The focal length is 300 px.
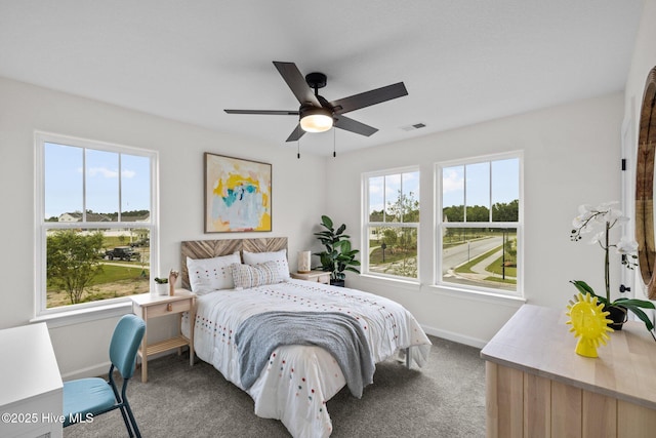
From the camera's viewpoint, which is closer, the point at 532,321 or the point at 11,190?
the point at 532,321

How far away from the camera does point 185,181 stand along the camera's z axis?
3.59 m

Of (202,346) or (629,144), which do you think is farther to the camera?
(202,346)

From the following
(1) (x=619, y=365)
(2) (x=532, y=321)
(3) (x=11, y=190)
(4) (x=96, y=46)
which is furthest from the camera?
(3) (x=11, y=190)

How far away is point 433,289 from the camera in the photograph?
3975 millimetres

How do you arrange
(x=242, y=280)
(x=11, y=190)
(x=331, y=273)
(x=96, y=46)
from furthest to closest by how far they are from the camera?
(x=331, y=273)
(x=242, y=280)
(x=11, y=190)
(x=96, y=46)

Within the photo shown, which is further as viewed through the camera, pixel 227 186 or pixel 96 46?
pixel 227 186

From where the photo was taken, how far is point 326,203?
17.6 ft

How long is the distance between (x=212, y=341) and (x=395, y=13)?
9.74 ft

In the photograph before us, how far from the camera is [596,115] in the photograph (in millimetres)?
2855

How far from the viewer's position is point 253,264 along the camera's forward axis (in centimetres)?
394

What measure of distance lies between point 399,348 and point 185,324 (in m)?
2.27

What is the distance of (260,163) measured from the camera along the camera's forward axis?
170 inches

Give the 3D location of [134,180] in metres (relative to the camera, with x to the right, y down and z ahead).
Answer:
(-2.09, -0.42, 3.29)

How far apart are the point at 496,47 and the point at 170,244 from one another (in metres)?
3.57

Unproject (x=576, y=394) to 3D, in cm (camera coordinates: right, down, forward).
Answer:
(87, 62, 107)

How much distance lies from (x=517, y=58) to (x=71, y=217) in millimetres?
4013

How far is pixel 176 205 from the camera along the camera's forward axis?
3.52 m

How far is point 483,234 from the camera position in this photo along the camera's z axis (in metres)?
3.69

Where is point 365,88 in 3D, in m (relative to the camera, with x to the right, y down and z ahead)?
(0.33, -1.14, 2.64)

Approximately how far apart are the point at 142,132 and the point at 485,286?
430cm

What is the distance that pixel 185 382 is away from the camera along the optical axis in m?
2.79

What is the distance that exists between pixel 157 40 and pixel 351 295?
2.66m
